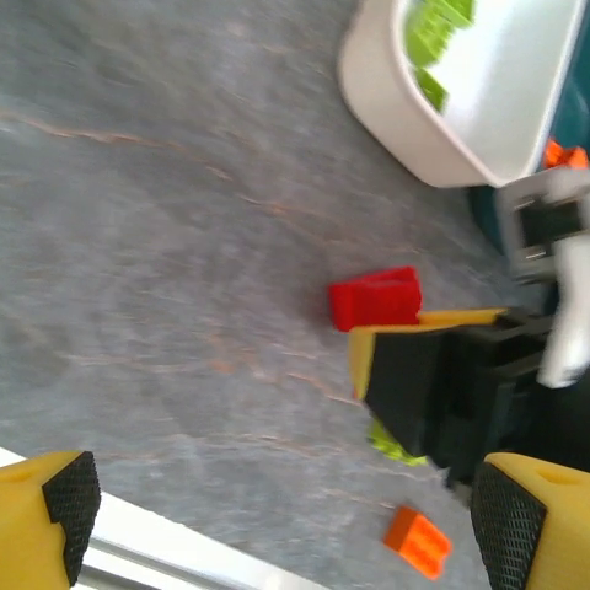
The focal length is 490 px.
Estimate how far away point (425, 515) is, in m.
0.38
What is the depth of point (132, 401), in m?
0.25
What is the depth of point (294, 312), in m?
0.31
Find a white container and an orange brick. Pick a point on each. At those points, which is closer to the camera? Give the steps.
White container: at (502, 68), depth ≈ 41.1 cm
Orange brick: at (412, 537), depth ≈ 34.9 cm
Comparison: 34.9 < 41.1
Closer to the camera: orange brick
